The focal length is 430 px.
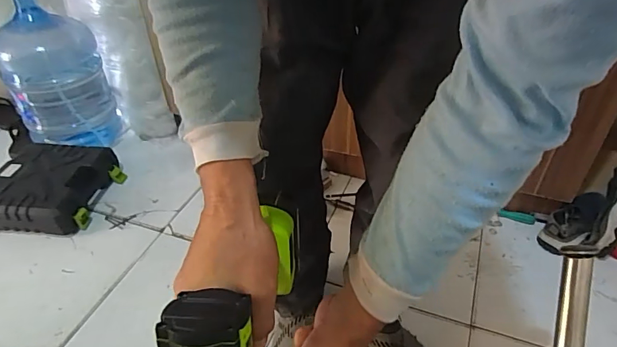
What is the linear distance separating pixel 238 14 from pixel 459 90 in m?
0.202

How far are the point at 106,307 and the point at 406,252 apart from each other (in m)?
0.842

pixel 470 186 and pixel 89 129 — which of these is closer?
pixel 470 186

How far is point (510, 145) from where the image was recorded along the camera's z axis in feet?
0.946

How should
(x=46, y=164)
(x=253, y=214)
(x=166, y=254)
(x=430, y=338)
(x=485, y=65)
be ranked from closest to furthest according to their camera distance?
1. (x=485, y=65)
2. (x=253, y=214)
3. (x=430, y=338)
4. (x=166, y=254)
5. (x=46, y=164)

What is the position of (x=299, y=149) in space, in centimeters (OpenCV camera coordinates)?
(-1.1, -3.2, 58.8)

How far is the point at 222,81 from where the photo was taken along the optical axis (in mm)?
363

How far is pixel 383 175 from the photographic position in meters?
0.580

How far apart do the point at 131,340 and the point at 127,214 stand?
0.371 metres

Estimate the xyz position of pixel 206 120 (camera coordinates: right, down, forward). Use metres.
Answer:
(-0.083, -0.043, 0.357)

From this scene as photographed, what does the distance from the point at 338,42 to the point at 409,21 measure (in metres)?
0.091

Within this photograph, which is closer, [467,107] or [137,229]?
[467,107]

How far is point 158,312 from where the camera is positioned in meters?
0.977

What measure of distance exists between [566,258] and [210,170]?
521 mm

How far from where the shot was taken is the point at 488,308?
0.938 meters

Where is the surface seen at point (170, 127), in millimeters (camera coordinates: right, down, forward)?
(-444, -149, 1413)

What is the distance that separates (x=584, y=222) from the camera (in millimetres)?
1067

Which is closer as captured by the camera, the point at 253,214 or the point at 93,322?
the point at 253,214

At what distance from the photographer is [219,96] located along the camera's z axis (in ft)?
1.183

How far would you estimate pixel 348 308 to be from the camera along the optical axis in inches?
14.71

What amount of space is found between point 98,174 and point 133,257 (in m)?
0.290

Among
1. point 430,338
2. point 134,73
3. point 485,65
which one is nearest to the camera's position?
point 485,65

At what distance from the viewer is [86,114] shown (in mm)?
1355
